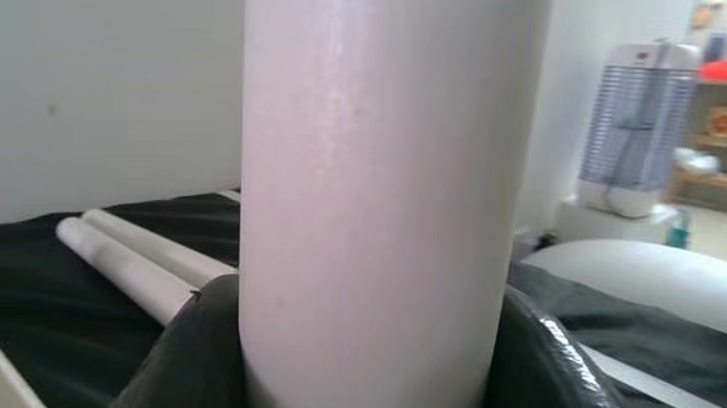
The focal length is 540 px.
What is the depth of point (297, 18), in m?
0.059
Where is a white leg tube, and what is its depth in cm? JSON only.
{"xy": [395, 44], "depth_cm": 5.6}
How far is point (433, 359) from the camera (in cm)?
6.3
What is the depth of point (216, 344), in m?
0.069
